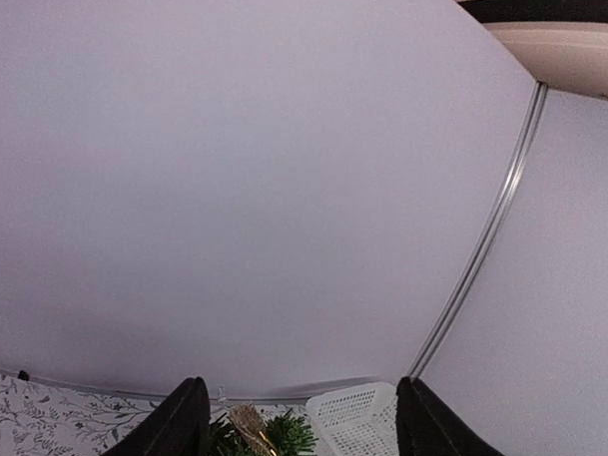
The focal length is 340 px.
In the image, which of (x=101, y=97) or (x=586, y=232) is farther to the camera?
(x=586, y=232)

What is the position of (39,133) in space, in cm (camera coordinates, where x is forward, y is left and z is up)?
(38.2, 38.8, 13.8)

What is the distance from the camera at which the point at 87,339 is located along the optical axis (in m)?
0.528

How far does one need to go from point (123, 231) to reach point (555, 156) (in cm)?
91.1

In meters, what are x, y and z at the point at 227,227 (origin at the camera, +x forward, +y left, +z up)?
(0.548, 0.126, 0.002)

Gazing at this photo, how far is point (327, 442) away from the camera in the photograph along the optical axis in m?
0.538

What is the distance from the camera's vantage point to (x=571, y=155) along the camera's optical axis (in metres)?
0.602

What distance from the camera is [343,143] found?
562 millimetres

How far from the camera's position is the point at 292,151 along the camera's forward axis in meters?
0.538

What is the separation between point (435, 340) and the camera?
863 millimetres

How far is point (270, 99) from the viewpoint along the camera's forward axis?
49.2 cm

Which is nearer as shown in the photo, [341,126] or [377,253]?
[341,126]

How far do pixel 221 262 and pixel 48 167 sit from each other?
0.328m

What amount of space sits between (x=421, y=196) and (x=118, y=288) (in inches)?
23.70

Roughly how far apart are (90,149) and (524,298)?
90.7 cm

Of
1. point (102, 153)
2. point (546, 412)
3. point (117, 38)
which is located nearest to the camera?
point (117, 38)

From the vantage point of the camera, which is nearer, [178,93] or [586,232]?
[178,93]

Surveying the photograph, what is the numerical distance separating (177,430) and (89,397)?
2.194 feet

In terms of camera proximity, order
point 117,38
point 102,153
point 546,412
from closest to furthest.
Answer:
point 117,38, point 102,153, point 546,412

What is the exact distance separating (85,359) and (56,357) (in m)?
0.064

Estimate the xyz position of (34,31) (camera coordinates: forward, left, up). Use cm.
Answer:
(32.1, 38.4, 27.9)

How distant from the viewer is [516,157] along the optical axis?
0.722 meters

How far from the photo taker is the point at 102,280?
50.1 cm
